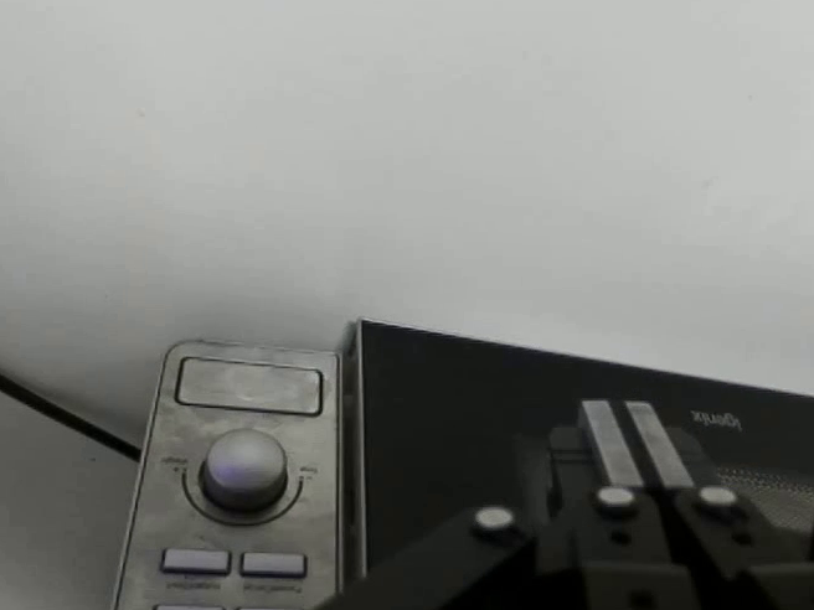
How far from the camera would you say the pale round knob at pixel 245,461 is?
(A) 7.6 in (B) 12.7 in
B
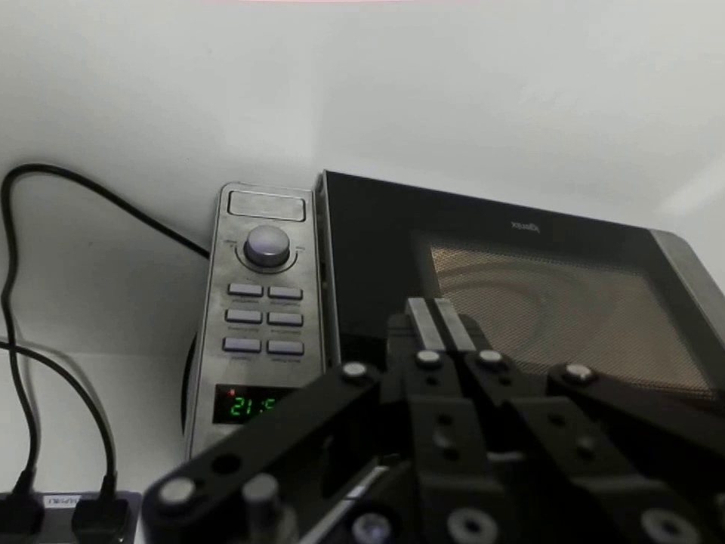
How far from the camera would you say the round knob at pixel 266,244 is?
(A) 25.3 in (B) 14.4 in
B
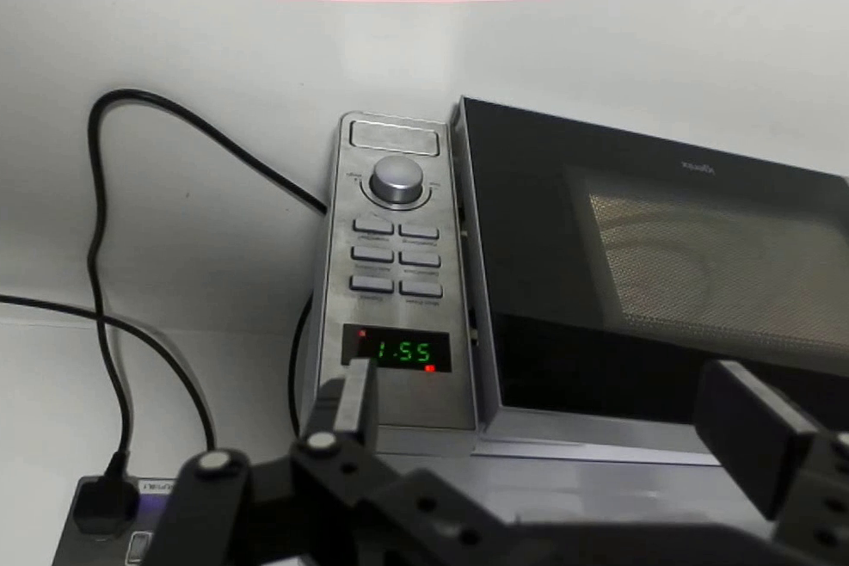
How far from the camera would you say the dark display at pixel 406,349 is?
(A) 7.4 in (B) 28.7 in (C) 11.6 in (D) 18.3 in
C
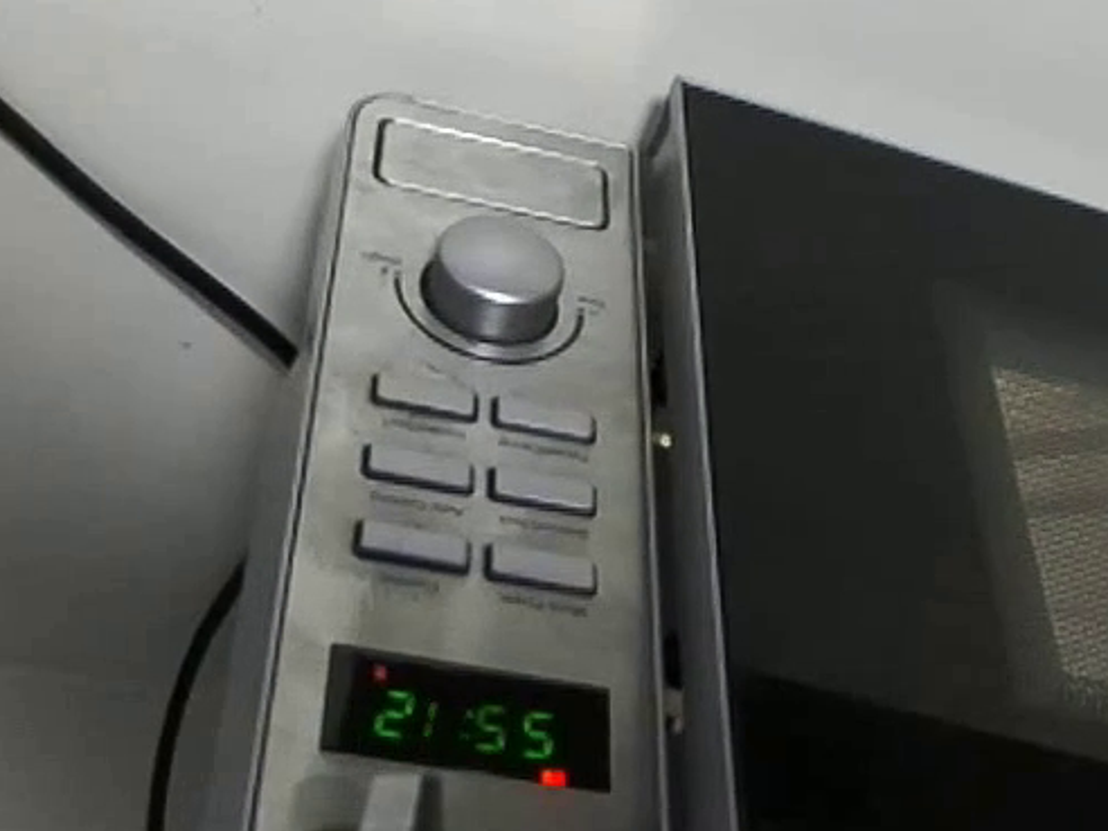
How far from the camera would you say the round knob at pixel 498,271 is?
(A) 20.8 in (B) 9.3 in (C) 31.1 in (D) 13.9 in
D
